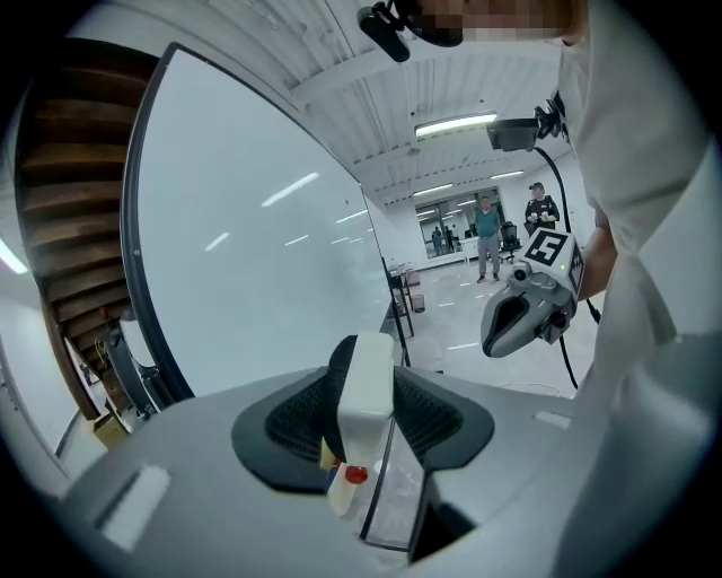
Which is the far one, the point at (433, 181) or the point at (456, 368)?
The point at (433, 181)
Based on this photo, what's the distance between the point at (494, 163) and the point at (433, 181) (centimeters)?
198.1 cm
If I'm looking through this camera, how far away is the point at (280, 287) (centimeters)?
28.5 cm
Would you say the point at (265, 145) or the point at (353, 227) is farther from the camera?
The point at (353, 227)
Give me the depth of the point at (228, 344). Use centimeters.
17.4 cm
How long would a straight line from the point at (353, 227) to the point at (456, 368) be (centimeters)?
152.6 cm
How far away from the viewer does the point at (494, 163) sit (centimeters)?
325.0 cm
Between the point at (280, 287) and the point at (265, 145), what's the distance (centimeters)?
33.5 cm
